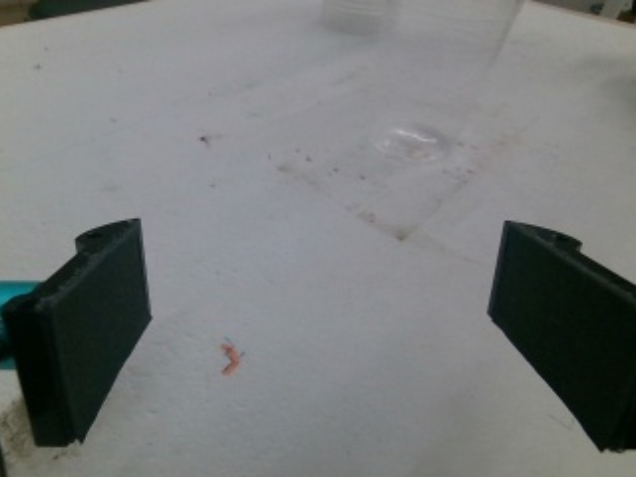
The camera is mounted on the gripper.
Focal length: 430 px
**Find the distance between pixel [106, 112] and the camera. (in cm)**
Roughly 24.7 cm.

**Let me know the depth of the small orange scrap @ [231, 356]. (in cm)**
Roughly 13.9 cm.

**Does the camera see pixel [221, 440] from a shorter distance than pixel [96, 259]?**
No.

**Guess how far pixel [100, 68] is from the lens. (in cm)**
Roughly 29.3 cm.

